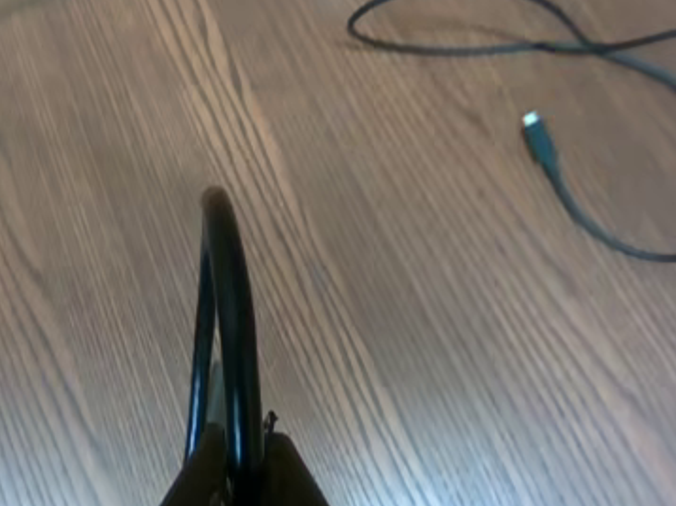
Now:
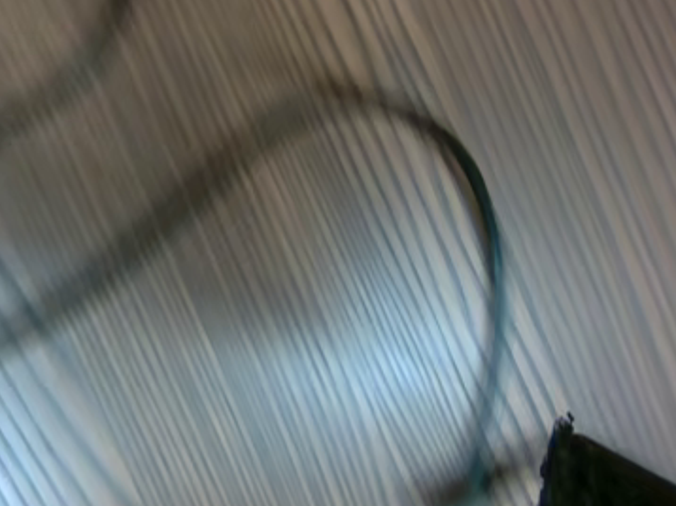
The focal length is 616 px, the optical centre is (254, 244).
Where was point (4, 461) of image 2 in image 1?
out of view
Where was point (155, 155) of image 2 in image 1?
[167, 326]
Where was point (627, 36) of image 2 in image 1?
[461, 257]
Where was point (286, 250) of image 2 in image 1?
hidden
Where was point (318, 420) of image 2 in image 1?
out of view
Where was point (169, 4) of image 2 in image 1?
[181, 239]
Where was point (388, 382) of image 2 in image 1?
hidden
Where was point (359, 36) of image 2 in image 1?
[292, 258]
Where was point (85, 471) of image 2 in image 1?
out of view
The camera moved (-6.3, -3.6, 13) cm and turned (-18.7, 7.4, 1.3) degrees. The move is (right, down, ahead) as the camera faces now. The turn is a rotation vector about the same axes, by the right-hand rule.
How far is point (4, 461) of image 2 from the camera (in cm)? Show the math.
Match in image 1: out of view, so can't triangulate
Depth by eye ≈ 22.7 cm
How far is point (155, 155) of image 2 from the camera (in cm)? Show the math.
Match in image 1: (167, 326)
Lens distortion: small
Corrected for the turn = (167, 326) rotated by (18.7, -7.4, -1.3) degrees = (82, 125)
Disparity in x = 82 − 155 = -73 px
Pixels from centre = 82 − 254 = -172 px
Depth = (focal length × move right − pixels from centre × move ahead) / disparity = (616 × (-6.3) − (-172) × 13) / (-73) = (-3880.8 − (-2236)) / (-73) = -1644.8 / (-73) = 22.5 cm
